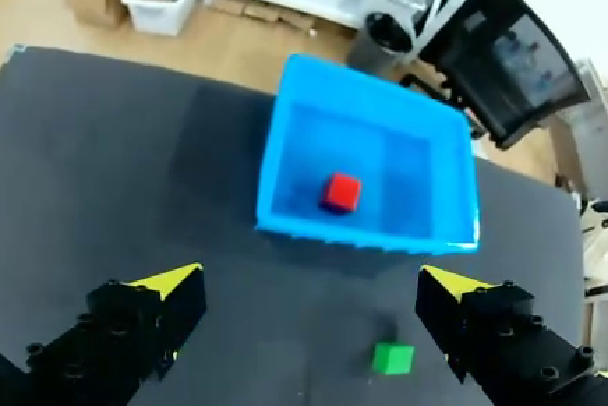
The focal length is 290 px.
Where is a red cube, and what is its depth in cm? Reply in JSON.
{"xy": [339, 191], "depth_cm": 28.2}
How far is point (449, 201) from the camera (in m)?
0.32
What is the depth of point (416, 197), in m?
0.34
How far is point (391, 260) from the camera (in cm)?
30.6
